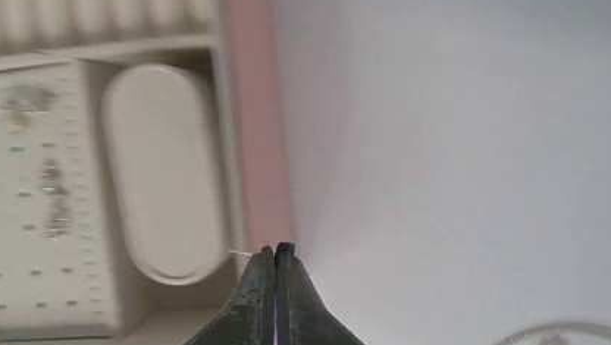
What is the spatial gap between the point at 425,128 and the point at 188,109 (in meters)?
0.116

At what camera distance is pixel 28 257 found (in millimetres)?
222

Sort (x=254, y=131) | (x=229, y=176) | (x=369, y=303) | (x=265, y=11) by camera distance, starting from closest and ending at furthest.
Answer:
(x=229, y=176)
(x=254, y=131)
(x=265, y=11)
(x=369, y=303)

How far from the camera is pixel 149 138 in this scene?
20.1cm

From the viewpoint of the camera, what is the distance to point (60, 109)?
21.4cm

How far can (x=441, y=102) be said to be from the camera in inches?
10.70

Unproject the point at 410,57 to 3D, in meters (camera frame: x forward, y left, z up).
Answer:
(0.271, -0.044, 0.048)

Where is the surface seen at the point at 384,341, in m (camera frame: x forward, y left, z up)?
(0.286, -0.035, -0.077)

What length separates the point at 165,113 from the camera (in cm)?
19.9

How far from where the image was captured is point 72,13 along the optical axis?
0.218m

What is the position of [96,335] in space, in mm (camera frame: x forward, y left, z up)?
(220, 74, -58)

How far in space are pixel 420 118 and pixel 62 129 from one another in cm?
14.5

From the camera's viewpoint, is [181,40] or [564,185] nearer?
[181,40]

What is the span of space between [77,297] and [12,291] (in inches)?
1.01

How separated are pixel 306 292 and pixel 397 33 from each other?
0.583 ft

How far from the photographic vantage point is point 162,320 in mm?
221

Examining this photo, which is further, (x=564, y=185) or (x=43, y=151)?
(x=564, y=185)

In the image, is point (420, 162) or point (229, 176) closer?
point (229, 176)

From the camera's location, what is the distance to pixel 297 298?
0.112m

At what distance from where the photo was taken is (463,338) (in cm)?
28.2

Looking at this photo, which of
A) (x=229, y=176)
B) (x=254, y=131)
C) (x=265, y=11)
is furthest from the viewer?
(x=265, y=11)

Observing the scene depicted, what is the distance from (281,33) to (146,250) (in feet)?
0.392

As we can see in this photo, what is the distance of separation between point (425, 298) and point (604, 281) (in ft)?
0.247
